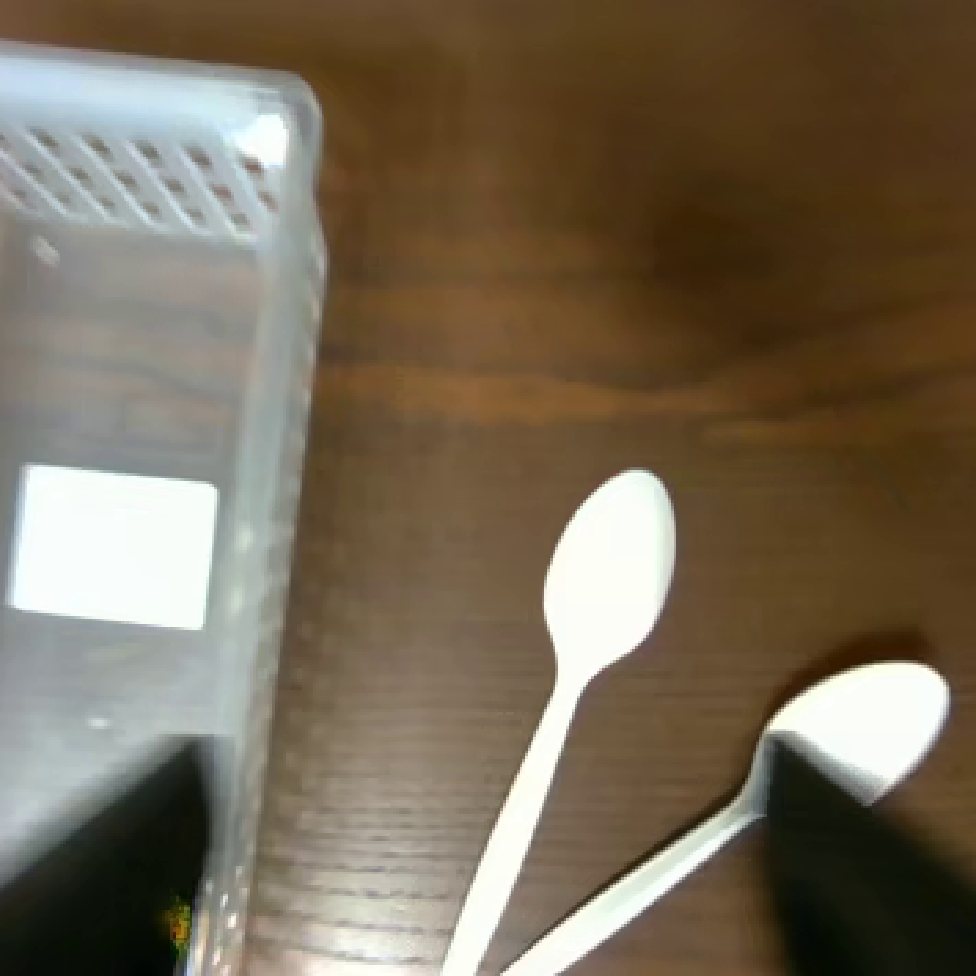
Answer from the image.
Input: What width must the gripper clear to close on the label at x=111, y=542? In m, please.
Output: 0.061
